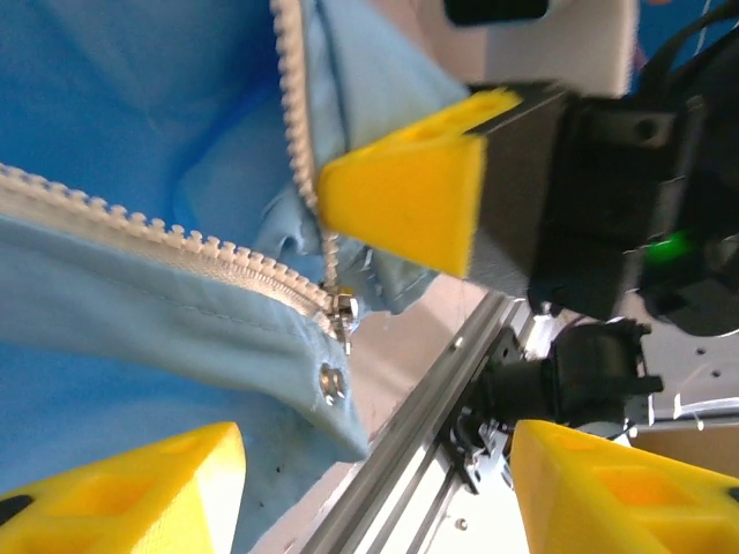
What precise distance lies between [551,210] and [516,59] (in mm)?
63

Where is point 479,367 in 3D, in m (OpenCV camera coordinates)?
(0.110, 0.092, 0.456)

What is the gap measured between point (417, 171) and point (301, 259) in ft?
0.118

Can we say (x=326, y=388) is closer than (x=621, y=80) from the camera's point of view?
Yes

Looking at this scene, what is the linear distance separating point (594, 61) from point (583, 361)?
0.278 metres

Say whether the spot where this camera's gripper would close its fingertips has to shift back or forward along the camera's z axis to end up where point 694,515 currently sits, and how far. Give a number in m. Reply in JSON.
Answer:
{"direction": "back", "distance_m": 0.035}

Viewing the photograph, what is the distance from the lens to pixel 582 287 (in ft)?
0.463

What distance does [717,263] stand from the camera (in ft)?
0.687

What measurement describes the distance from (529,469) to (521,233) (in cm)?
6.8

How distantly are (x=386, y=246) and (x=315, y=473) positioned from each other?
0.215 ft

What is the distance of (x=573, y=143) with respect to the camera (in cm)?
14.2

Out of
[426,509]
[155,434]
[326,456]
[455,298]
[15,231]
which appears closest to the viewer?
[15,231]

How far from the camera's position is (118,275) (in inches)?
3.46

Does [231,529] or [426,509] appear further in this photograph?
[426,509]

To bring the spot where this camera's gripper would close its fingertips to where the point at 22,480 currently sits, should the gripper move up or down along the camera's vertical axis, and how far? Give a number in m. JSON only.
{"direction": "down", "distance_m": 0.036}

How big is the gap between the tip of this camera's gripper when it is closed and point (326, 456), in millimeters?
35

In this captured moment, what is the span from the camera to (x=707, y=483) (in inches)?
2.57

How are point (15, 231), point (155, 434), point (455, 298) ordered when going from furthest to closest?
point (455, 298) > point (155, 434) > point (15, 231)

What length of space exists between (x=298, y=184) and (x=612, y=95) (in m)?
0.113

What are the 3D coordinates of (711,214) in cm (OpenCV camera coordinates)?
(15.6, -2.8, 20.4)

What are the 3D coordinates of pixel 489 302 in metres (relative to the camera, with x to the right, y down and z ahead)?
(0.137, 0.031, 0.525)

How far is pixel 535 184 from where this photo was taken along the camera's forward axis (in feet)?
0.416

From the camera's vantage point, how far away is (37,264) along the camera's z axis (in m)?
0.083

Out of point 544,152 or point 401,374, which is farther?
point 401,374

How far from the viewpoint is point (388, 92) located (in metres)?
0.114

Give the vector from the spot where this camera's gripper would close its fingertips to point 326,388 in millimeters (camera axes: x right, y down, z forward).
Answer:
(-12, -8, 14)

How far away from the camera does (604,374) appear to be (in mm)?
354
